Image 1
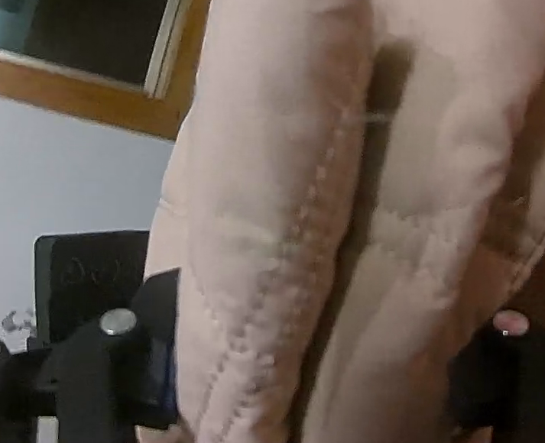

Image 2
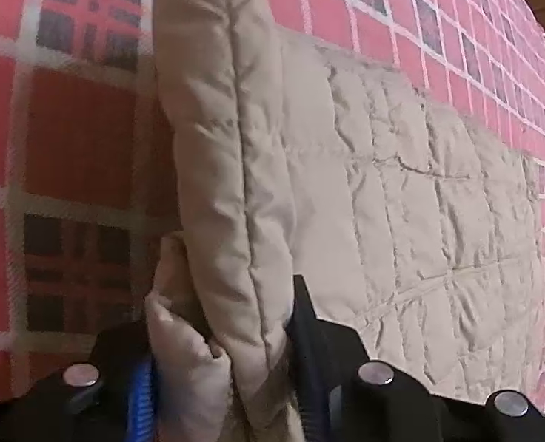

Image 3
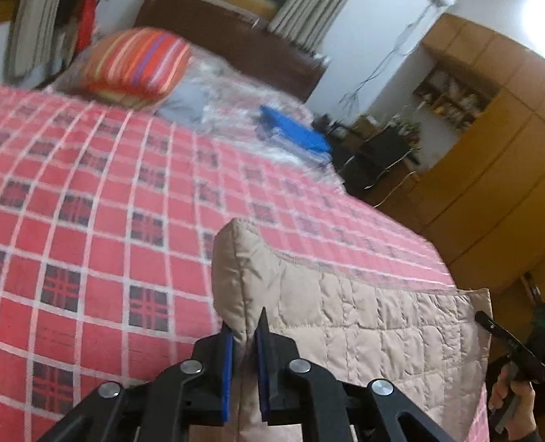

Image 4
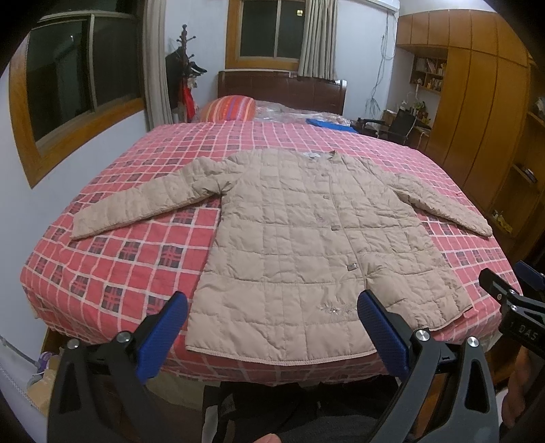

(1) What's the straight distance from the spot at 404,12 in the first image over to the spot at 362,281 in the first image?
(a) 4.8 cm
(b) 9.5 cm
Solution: a
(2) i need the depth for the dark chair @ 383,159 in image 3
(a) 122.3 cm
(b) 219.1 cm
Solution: b
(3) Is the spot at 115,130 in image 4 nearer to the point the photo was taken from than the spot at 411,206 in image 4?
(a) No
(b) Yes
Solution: a
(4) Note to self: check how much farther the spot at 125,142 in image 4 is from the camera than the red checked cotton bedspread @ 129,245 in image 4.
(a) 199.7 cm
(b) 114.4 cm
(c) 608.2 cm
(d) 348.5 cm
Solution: b
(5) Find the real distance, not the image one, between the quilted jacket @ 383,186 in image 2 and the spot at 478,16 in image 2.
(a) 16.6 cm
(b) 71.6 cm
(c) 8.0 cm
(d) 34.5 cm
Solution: d
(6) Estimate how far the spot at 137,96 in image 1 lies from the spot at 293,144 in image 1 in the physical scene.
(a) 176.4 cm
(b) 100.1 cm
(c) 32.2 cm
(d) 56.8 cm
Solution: a
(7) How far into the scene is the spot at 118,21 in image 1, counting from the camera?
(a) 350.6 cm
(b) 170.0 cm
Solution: b
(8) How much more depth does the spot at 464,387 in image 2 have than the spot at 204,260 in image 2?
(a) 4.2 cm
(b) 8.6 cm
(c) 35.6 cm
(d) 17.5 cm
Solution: d
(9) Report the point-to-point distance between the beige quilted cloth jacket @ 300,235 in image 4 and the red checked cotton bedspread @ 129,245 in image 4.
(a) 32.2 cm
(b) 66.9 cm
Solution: a
